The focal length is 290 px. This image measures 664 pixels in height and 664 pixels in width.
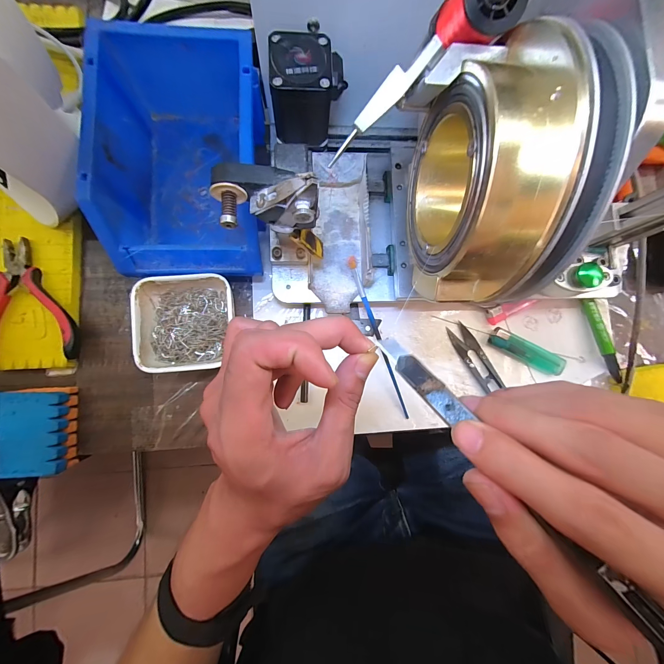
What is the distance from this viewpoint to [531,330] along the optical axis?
0.309 m

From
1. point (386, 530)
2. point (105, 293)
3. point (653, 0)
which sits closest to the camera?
point (653, 0)

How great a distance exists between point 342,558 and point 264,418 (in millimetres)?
333

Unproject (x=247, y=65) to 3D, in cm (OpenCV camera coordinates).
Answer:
(-6.5, -20.4, 22.6)

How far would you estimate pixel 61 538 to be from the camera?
41.15 inches

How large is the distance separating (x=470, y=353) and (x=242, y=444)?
0.255m

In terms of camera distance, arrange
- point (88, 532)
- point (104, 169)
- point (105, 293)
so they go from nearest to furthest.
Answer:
1. point (104, 169)
2. point (105, 293)
3. point (88, 532)

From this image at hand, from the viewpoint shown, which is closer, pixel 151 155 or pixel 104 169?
pixel 104 169

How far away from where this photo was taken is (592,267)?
26.6 cm

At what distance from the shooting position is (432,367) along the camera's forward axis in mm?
300

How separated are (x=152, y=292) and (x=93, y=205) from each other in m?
0.078

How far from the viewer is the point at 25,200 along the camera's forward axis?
0.265 metres

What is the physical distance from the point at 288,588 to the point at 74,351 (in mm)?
346

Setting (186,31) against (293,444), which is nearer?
(293,444)

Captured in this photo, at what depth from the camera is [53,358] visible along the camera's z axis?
26.1 centimetres

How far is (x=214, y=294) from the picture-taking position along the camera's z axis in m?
0.277

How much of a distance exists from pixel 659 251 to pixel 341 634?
1.730ft

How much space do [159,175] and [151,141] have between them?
3.4cm

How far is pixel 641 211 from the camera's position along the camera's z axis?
245 mm

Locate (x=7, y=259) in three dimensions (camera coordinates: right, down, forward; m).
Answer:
(-0.282, -0.063, 0.257)

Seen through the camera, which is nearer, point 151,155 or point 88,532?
point 151,155

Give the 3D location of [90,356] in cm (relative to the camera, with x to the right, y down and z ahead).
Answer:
(-22.5, 2.3, 27.5)

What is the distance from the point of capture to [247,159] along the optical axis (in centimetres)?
22.1
